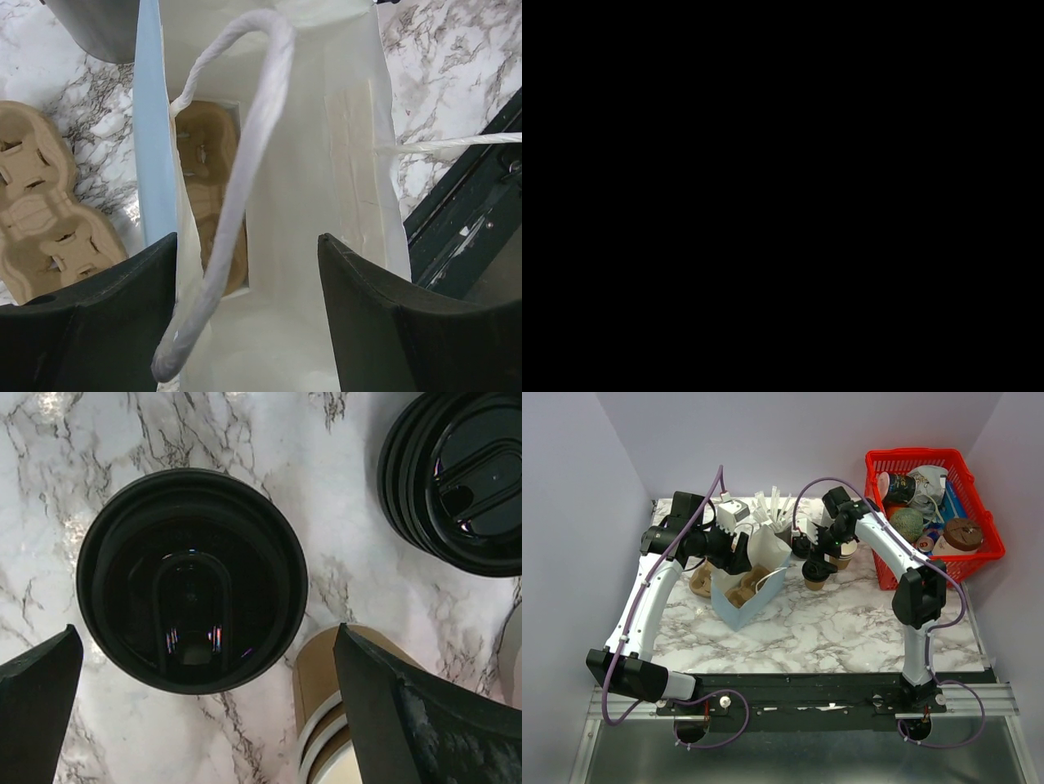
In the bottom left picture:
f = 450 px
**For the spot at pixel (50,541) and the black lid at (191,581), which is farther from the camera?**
the spot at pixel (50,541)

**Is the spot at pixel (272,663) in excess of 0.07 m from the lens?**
yes

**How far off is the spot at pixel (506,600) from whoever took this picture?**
around 0.288 m

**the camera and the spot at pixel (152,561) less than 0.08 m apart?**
no

